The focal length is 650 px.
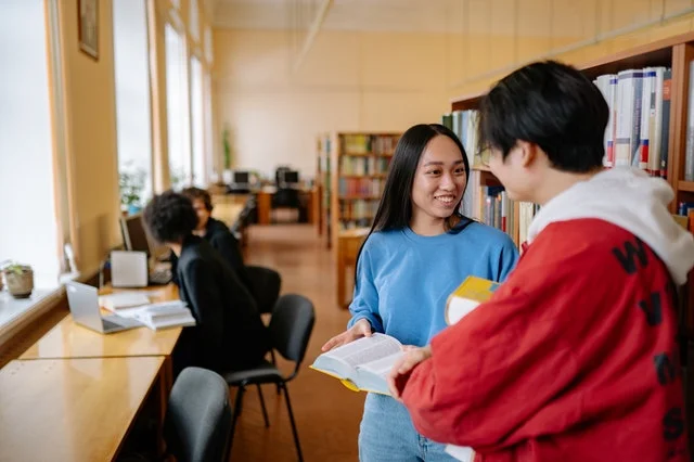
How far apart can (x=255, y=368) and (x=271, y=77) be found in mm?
11654

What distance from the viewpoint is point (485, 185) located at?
272 centimetres

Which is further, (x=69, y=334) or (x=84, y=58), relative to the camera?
(x=84, y=58)

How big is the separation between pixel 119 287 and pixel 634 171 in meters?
3.43

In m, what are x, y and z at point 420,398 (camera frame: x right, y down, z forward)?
(0.12, 0.27, 1.05)

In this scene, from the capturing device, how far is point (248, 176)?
13.3 m

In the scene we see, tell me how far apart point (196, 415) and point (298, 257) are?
298 inches

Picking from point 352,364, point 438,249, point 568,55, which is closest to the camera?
point 352,364

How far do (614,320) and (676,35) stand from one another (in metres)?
1.01

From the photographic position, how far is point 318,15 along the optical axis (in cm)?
740

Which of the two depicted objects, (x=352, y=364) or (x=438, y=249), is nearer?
(x=352, y=364)

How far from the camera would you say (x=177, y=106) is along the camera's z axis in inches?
359

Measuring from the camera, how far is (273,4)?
43.5 feet

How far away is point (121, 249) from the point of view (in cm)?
433

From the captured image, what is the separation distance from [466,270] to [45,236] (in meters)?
2.67

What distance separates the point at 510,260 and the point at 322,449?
2.19 meters

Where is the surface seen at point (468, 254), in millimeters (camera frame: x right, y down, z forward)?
(319, 61, 1696)

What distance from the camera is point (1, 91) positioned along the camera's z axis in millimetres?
3361

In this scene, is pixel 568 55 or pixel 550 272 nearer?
pixel 550 272

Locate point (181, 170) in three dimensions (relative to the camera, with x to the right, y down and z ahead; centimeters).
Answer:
(-220, -80, 862)

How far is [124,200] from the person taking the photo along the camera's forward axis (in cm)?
524

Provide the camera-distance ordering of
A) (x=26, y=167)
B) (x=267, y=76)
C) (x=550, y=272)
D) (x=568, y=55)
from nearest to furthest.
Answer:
(x=550, y=272) < (x=26, y=167) < (x=568, y=55) < (x=267, y=76)

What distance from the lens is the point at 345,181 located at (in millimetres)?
9250
